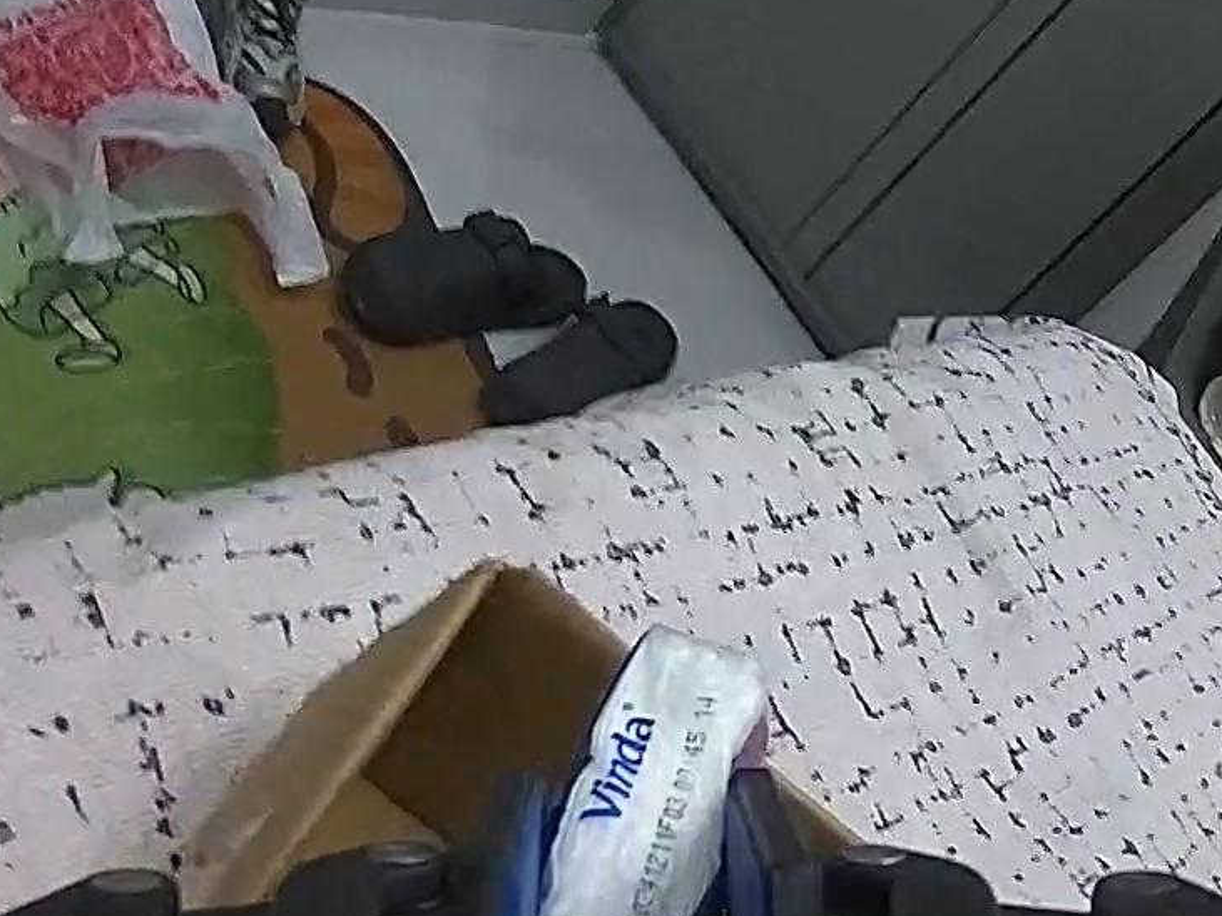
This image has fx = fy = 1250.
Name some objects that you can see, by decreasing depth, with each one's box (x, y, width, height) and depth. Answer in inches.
1. black slipper: [480, 301, 199, 125]; 45.7 in
2. black slipper: [339, 212, 246, 134]; 41.6 in

